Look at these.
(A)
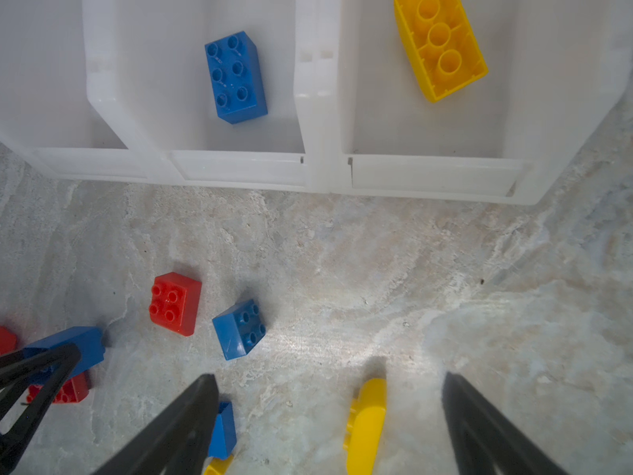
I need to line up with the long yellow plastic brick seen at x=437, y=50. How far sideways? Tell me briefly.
Probably 65mm right.
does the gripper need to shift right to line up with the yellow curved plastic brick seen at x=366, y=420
yes
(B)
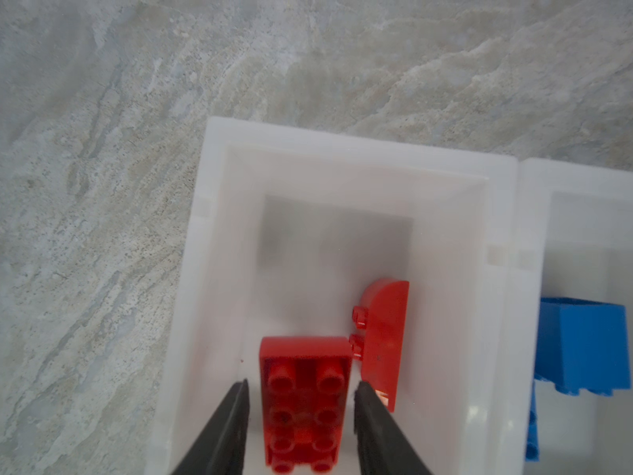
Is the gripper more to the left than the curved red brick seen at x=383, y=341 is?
yes
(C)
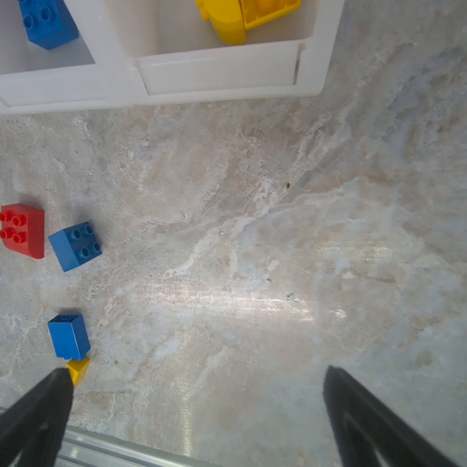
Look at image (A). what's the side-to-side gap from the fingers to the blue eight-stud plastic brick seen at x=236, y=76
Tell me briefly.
63mm left to line up with the blue eight-stud plastic brick seen at x=236, y=76.
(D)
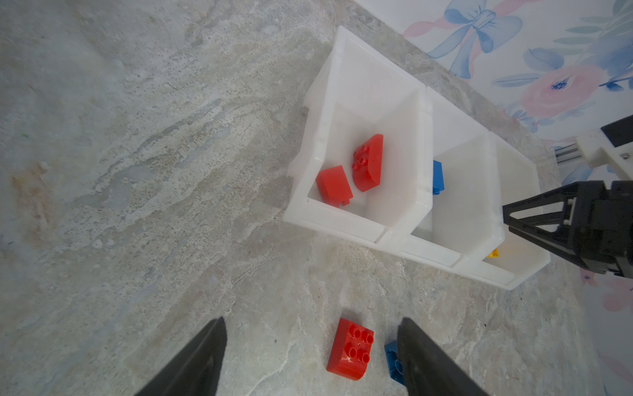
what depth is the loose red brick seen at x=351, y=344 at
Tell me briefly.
The depth is 215mm.
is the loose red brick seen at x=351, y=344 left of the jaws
no
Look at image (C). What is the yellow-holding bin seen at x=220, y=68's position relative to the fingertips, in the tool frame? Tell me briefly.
13mm right, 99mm up and 110mm forward in the gripper frame.
